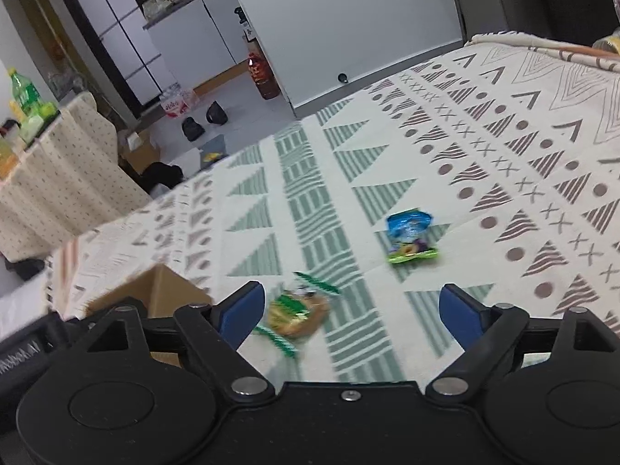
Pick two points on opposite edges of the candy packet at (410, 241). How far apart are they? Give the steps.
Real span ~ 4.8 cm
Edge pixels: (405, 211), (413, 259)
Span in the image = sqrt((413 - 405)**2 + (259 - 211)**2) = 49 px
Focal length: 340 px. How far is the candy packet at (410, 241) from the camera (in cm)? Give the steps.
Distance from the camera = focal length * real span / span in the image = 340 * 4.8 / 49 = 33.3 cm
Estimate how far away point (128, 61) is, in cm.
253.7
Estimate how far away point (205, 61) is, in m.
2.369
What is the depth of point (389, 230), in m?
0.337
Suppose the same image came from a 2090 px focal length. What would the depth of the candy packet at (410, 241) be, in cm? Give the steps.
Distance from the camera = focal length * real span / span in the image = 2090 * 4.8 / 49 = 204.7 cm
